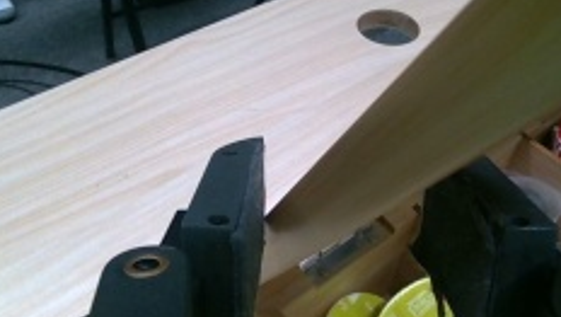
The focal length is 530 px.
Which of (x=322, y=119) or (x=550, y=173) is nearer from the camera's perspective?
(x=550, y=173)

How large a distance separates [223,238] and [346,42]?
1.135ft

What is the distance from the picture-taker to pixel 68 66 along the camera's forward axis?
137.1 centimetres

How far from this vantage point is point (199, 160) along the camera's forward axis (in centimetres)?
31.8

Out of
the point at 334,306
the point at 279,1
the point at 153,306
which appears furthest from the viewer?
the point at 279,1

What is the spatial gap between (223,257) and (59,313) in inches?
8.32

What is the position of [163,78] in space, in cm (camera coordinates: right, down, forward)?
(-8.1, -5.6, 36.8)

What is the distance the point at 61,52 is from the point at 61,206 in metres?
1.246

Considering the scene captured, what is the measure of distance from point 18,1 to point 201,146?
1.508 m

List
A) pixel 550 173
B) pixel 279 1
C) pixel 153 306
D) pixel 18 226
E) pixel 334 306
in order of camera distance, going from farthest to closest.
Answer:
pixel 279 1
pixel 18 226
pixel 550 173
pixel 334 306
pixel 153 306

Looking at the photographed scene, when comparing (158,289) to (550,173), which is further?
(550,173)

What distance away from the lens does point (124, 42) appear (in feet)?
4.682

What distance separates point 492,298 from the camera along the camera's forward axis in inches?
2.96

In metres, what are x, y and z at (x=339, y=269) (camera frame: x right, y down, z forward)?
(0.021, 0.040, 0.188)

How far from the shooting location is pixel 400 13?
429mm

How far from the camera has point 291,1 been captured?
0.437 meters

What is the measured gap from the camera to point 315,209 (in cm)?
9.6

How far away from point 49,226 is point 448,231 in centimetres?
25.0

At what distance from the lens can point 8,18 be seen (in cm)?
149.5

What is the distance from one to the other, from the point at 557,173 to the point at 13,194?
281mm

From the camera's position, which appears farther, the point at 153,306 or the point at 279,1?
the point at 279,1

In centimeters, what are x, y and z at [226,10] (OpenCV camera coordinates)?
(-15.9, -43.4, 154.6)

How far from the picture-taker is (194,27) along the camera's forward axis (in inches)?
58.59
